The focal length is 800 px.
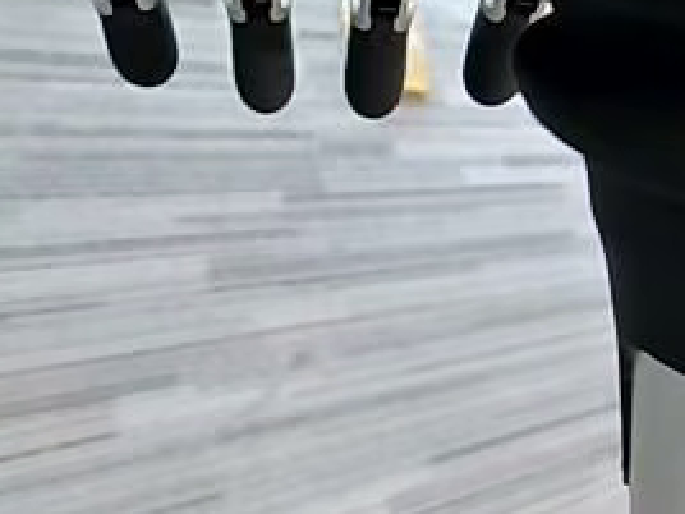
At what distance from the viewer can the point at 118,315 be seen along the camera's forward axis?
64.0 centimetres

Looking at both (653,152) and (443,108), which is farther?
(443,108)

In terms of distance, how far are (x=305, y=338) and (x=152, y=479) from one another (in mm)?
192

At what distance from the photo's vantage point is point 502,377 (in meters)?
0.890

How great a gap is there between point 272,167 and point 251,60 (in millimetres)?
575

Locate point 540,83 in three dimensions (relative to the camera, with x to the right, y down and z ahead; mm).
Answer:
(17, -15, 68)

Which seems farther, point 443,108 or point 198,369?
point 443,108

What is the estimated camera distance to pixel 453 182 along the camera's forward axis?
90.1 centimetres

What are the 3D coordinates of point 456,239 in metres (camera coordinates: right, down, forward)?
(0.125, -0.020, 0.887)

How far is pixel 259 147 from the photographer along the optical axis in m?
0.754

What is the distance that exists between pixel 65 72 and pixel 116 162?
0.274 feet

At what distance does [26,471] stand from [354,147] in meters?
0.441

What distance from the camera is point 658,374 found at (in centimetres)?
7.6

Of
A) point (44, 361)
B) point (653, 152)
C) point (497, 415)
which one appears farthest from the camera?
point (497, 415)

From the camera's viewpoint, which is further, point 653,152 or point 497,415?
point 497,415

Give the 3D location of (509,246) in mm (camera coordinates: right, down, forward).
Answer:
(194, -12, 937)

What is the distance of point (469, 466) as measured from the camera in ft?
2.735

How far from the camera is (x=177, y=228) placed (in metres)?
0.686

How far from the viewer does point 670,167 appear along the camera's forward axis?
0.200 feet

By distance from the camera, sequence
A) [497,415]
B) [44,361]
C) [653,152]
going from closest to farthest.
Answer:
[653,152] → [44,361] → [497,415]

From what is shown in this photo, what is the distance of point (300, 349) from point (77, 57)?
0.321 metres

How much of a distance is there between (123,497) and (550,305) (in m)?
0.557

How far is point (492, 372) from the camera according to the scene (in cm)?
88.0
